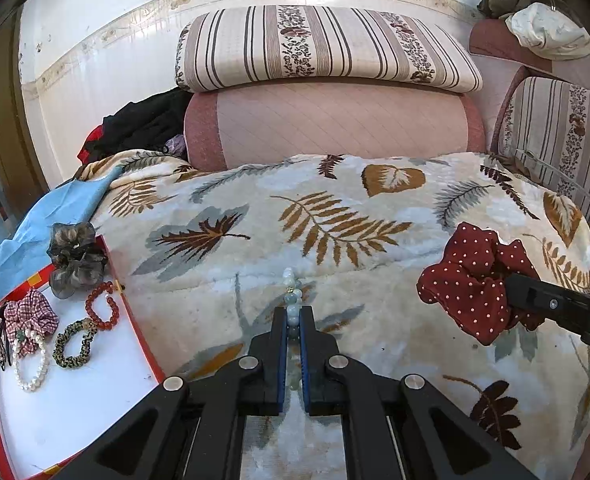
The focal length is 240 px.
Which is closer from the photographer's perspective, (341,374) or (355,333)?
(341,374)

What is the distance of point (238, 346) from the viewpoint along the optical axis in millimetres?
173

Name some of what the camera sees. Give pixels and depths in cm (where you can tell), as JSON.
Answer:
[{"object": "red-rimmed white tray", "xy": [76, 393]}, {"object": "checked scrunchie", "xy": [31, 314]}, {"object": "red bead bracelet", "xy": [102, 306]}, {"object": "red scrunchie", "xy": [470, 286], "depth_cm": 10.4}, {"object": "leaf-print blanket", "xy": [334, 231], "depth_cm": 28.2}, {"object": "pink bolster", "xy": [334, 123], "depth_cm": 48.2}]

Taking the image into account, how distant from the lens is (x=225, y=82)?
0.425 meters

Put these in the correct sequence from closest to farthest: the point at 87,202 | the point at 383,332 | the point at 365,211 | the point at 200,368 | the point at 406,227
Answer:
the point at 200,368 → the point at 383,332 → the point at 406,227 → the point at 365,211 → the point at 87,202

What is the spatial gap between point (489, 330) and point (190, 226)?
332mm

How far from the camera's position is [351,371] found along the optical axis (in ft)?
0.235

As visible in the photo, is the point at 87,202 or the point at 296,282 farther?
the point at 87,202

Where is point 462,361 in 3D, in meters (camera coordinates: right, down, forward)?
(0.135, 0.095, 0.144)

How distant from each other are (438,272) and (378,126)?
0.469 m

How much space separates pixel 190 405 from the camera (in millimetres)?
59

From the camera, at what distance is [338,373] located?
0.071 m

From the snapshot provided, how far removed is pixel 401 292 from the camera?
207mm

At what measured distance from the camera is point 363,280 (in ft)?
0.728

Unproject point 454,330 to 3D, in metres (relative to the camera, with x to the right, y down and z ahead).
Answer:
(0.138, 0.076, 0.167)

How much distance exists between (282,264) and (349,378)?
17.8 centimetres

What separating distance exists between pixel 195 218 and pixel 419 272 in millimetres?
292

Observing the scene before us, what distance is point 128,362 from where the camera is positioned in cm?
15.2
